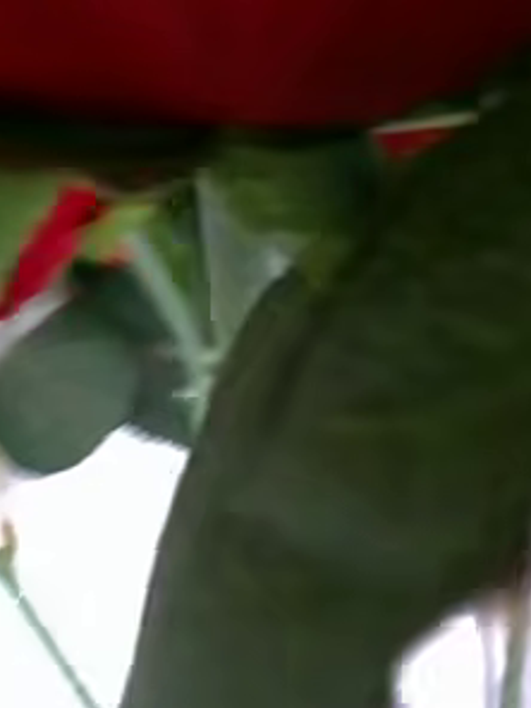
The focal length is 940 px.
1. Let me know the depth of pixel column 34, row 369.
Approx. 231 millimeters.
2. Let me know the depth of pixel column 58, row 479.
Approx. 258 millimeters.
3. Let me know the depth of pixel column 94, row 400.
Approx. 232 millimeters.
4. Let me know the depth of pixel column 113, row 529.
Approx. 265 millimeters.
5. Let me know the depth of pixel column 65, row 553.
Approx. 262 millimeters.
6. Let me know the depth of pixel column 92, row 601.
Approx. 267 millimeters.
